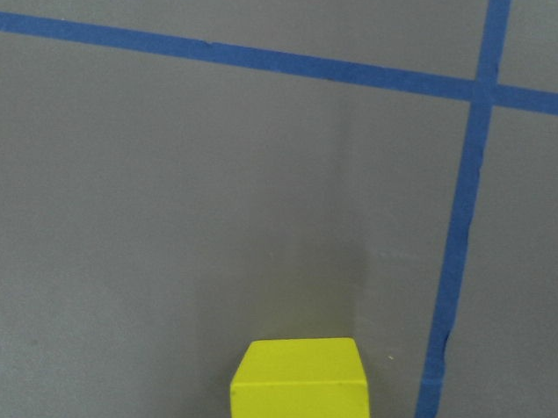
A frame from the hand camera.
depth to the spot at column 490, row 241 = 7.4 inches
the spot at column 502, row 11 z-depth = 7.4 inches
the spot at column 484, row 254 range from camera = 7.4 inches
